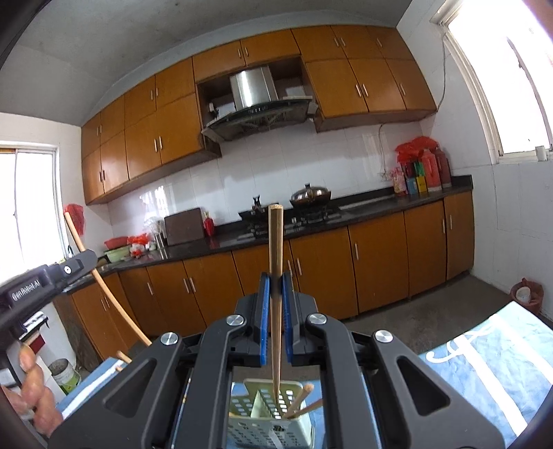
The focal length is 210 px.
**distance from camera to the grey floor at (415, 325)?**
It's roughly 1.09 m from the lens.

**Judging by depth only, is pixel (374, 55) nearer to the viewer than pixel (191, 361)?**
no

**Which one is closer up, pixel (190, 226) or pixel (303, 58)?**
Going with pixel (303, 58).

